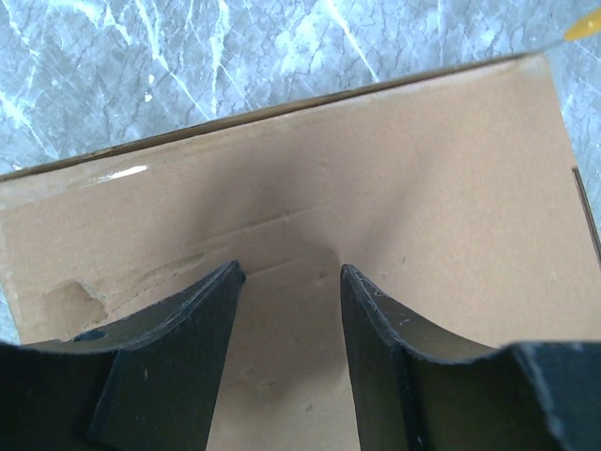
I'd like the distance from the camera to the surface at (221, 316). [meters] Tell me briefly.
Relative to the camera, the surface at (221, 316) sits at a depth of 0.132 m.
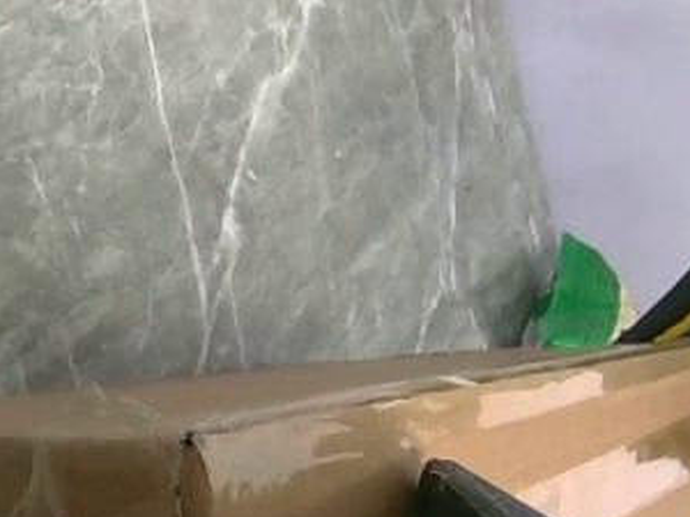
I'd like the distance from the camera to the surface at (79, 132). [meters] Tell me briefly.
Relative to the camera, the surface at (79, 132) sits at a depth of 0.336 m.
